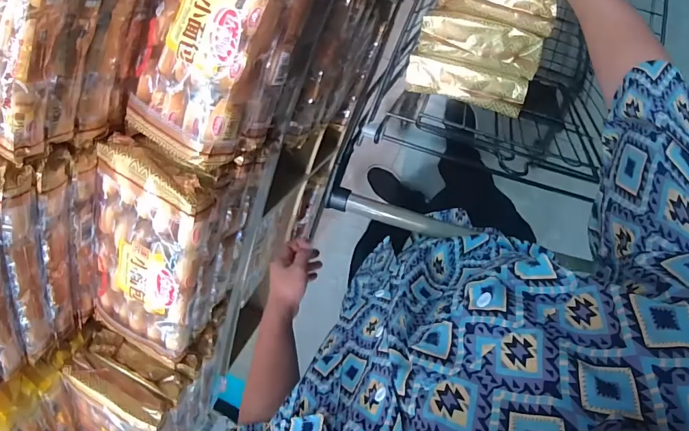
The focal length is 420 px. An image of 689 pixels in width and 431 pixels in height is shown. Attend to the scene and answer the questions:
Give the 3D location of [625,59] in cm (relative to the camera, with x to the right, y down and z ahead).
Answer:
(29.3, -15.8, 34.7)

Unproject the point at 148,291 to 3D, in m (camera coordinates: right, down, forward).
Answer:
(-0.304, 0.125, 0.595)

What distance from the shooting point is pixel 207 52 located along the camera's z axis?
18.80 inches

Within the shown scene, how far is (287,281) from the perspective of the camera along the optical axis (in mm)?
646

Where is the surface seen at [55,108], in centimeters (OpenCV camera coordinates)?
(-35.1, -10.5, 40.1)

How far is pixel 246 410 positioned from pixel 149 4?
1.797 ft

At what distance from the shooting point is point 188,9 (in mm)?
455

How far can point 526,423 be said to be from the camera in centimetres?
19.6

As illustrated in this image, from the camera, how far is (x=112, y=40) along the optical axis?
442mm

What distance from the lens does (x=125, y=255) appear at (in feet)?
1.82

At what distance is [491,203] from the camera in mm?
804

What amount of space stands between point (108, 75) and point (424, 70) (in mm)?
469

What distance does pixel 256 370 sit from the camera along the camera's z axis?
555 mm

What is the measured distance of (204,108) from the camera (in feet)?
1.72
